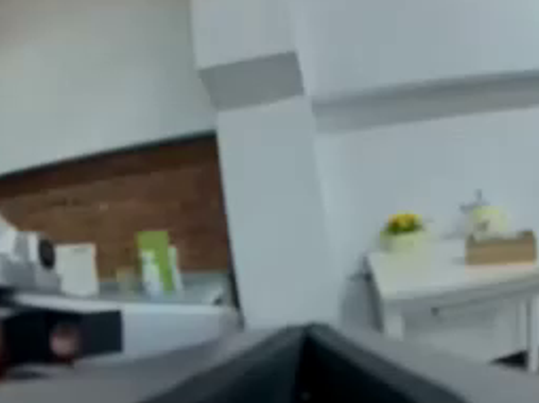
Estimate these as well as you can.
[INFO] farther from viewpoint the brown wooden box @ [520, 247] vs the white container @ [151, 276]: The white container.
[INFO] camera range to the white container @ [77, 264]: 121.4 centimetres.
